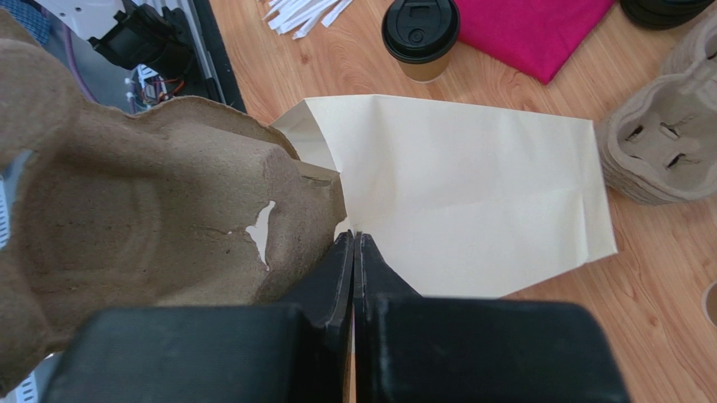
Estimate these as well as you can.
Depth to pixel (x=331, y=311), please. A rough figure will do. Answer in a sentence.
Along the camera's viewing axis, pixel (x=331, y=311) is 3 inches out.

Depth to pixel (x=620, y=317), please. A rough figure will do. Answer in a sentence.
Along the camera's viewing axis, pixel (x=620, y=317) is 16 inches out.

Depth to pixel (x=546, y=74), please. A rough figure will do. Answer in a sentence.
Along the camera's viewing axis, pixel (x=546, y=74) is 17 inches out.

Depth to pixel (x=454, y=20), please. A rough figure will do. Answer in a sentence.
Along the camera's viewing axis, pixel (x=454, y=20) is 15 inches out.

